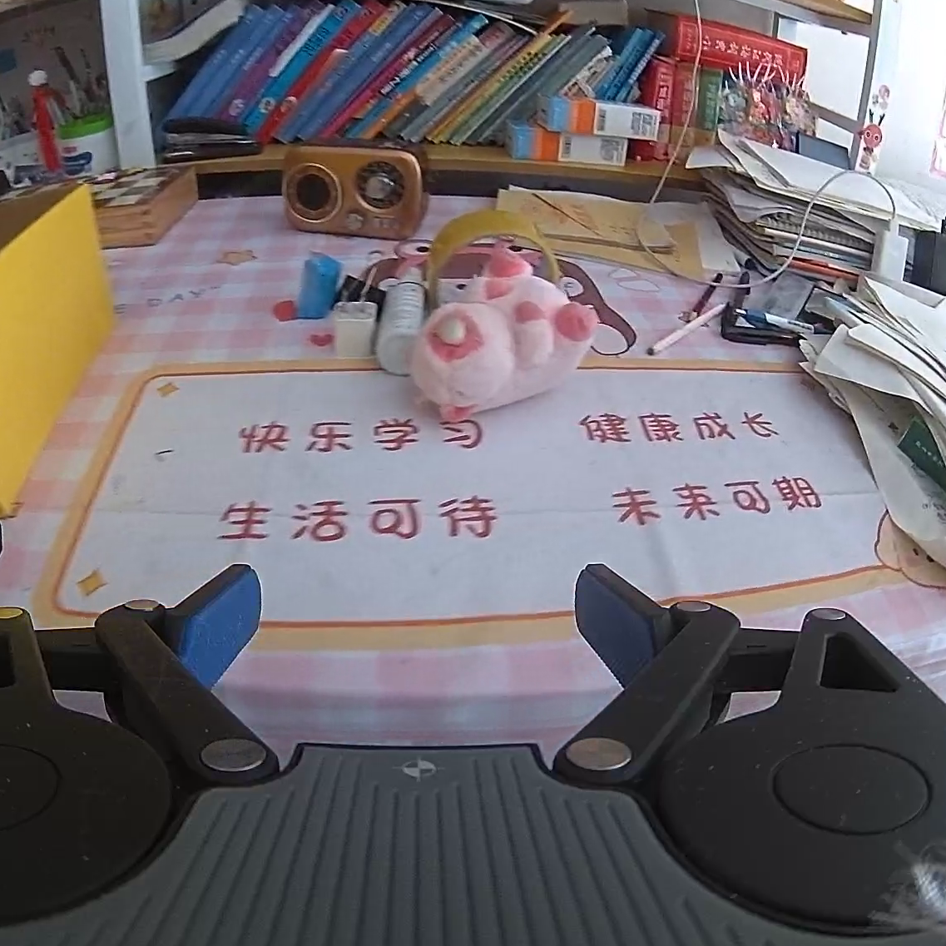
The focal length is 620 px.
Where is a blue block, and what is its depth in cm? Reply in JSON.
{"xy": [318, 286], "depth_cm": 42.6}
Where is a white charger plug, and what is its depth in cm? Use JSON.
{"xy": [355, 328], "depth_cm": 38.9}
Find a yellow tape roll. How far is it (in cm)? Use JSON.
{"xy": [492, 232], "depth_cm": 38.0}
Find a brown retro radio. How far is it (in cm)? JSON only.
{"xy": [353, 189], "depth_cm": 53.0}
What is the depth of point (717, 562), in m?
0.270
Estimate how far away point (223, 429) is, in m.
0.341
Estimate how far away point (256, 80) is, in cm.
66.0
